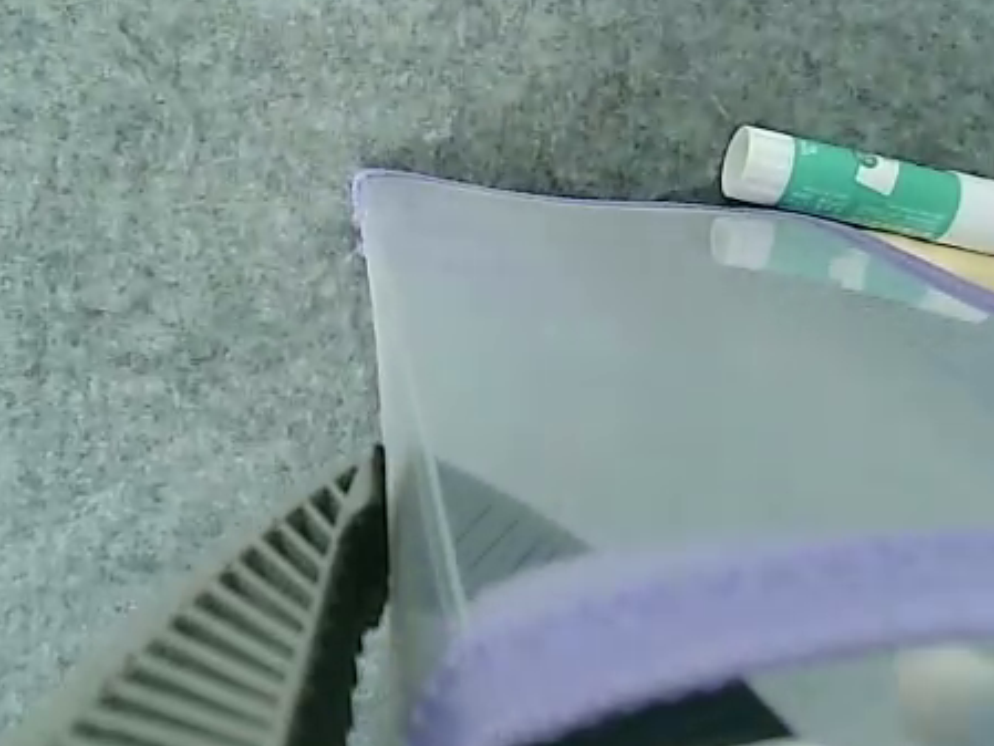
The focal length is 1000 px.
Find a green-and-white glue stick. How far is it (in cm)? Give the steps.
Pixel: (780, 171)
Edge pixels: (869, 225), (884, 158)
Size in the image = √((884 - 869)² + (225 - 158)²) = 69 px
Real size ≈ 1.8 cm
Depth = focal length × real size / size in the image = 1000 × 1.8 / 69 = 26.1 cm
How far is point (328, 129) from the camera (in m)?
0.27
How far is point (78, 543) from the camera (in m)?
0.27
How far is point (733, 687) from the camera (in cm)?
8.6
